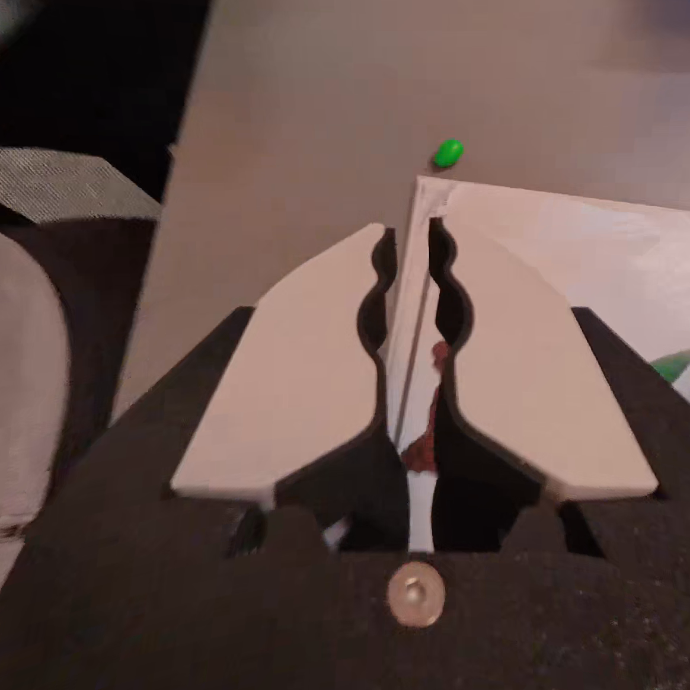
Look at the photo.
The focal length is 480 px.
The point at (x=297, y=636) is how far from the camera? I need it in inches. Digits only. 2.1
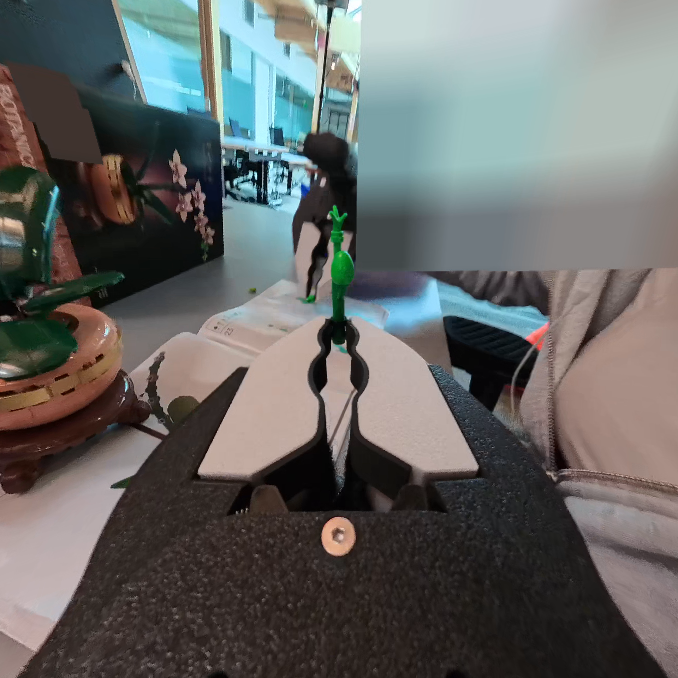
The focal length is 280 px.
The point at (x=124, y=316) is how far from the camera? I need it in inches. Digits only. 11.7
